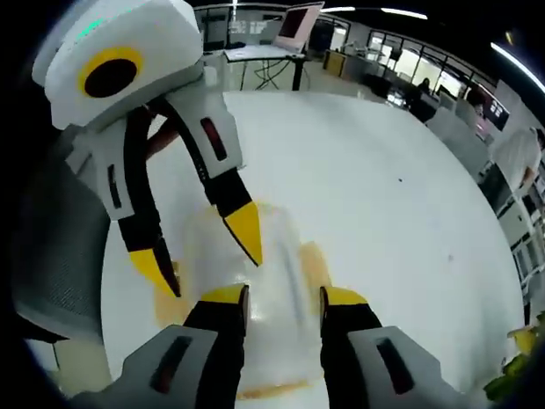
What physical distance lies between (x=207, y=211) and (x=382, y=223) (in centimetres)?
28.7

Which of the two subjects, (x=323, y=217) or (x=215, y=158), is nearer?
(x=215, y=158)

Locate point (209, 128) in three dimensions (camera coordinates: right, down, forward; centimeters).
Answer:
(-3.6, -4.3, 9.5)

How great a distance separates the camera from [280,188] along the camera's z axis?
0.305 metres

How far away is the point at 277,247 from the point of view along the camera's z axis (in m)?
0.242

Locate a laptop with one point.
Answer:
[298, 27]

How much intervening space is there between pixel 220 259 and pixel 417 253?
31.8cm

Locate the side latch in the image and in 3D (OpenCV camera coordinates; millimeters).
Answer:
(170, 303), at (-126, 121, 182)

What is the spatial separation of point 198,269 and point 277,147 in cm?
27.8

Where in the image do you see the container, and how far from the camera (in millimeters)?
(272, 273), 221 millimeters

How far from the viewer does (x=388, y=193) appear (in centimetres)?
32.4

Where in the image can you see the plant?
(523, 361)

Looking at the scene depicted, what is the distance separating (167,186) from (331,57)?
17.505 ft

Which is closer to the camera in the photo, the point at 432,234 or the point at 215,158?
the point at 215,158

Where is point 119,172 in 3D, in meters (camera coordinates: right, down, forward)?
(-0.090, -0.019, 0.082)

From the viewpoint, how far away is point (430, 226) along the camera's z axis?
282 millimetres

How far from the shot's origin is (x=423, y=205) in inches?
12.43

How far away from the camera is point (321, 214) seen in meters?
0.281

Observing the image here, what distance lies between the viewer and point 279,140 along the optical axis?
15.45 inches

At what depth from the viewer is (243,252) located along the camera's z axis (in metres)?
0.234

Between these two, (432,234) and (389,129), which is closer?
(432,234)
